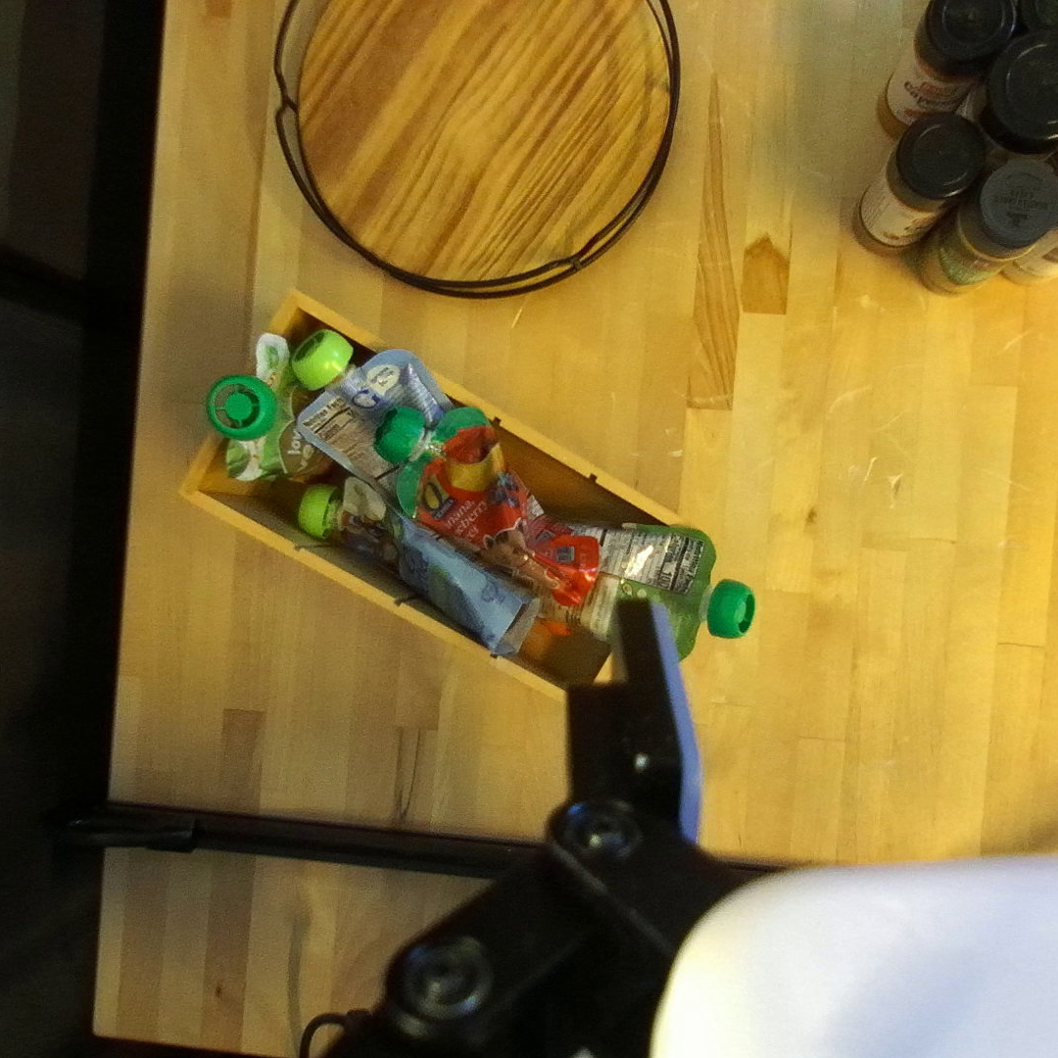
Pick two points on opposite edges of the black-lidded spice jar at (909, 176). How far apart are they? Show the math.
True size ≈ 4.0 cm
Edge pixels: (888, 158), (947, 209)
Size in pixels = sqrt((947 - 888)^2 + (209 - 158)^2) = 78 px
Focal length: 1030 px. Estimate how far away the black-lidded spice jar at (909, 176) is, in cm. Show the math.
Distance = focal length * true size / size in pixels = 1030 * 4.0 / 78 = 52.8 cm
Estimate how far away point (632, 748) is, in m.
0.115
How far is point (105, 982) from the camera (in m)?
0.687
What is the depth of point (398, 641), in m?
0.662
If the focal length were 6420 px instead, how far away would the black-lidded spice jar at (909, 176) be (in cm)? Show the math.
Distance = focal length * true size / size in pixels = 6420 * 4.0 / 78 = 329.2 cm
